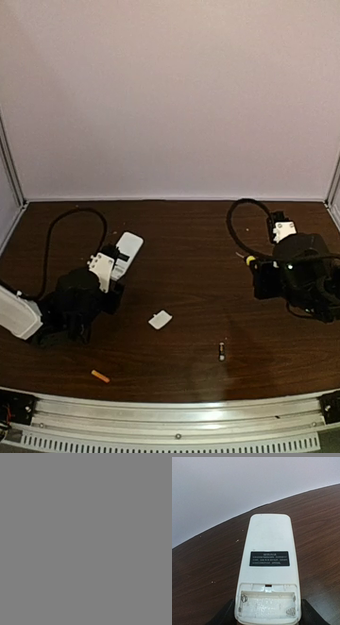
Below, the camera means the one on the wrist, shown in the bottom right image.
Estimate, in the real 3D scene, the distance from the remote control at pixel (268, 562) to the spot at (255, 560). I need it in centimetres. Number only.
1.2
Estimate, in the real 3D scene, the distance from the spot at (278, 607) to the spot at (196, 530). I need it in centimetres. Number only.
51.8
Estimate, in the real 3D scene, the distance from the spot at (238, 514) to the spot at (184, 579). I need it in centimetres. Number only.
33.5
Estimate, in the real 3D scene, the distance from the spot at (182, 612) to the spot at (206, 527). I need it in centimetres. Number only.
37.7
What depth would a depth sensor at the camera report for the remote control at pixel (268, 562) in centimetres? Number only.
10.6
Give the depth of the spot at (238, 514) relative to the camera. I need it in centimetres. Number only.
50.2
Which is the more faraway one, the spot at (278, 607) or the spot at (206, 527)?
spot at (206, 527)
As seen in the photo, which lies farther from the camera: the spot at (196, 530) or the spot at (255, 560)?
spot at (196, 530)
